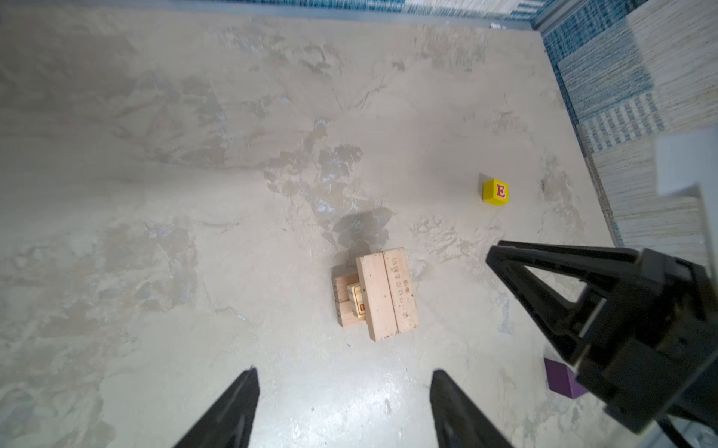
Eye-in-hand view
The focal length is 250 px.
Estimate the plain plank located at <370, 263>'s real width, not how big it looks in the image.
2.7 cm
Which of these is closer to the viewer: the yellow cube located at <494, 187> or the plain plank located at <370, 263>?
the plain plank
